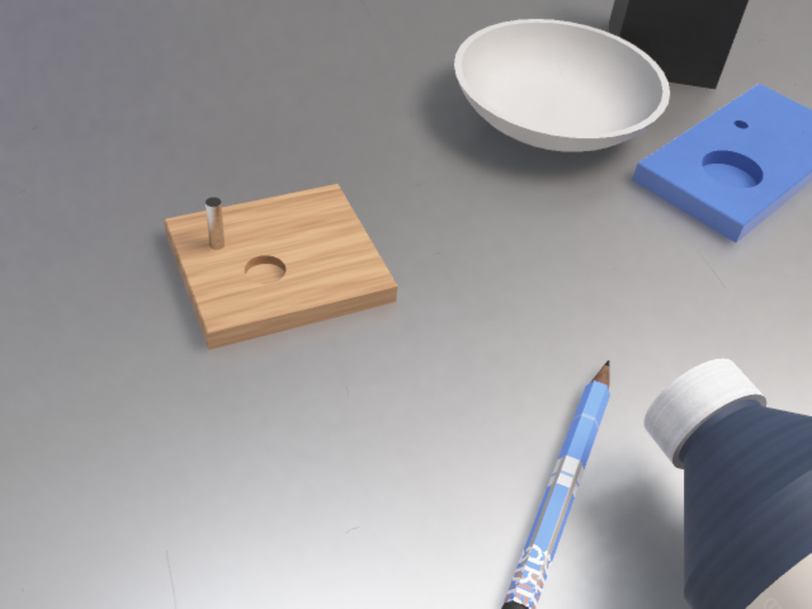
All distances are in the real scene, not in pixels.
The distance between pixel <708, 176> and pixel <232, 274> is 19.2 centimetres.
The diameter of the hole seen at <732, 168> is 2.5 centimetres.
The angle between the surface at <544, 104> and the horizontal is 0°.
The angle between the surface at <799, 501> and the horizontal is 31°.
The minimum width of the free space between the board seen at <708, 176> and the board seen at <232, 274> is 11.9 centimetres.
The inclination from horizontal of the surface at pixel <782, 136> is 0°.
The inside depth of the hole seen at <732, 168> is 0.7 centimetres.
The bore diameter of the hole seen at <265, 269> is 1.4 centimetres.
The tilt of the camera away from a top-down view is 44°.
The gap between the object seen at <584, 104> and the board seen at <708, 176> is 1.0 centimetres.
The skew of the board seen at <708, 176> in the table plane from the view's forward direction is 41°.
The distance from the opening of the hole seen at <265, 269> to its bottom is 0.4 centimetres.
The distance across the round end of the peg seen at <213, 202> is 0.5 centimetres.
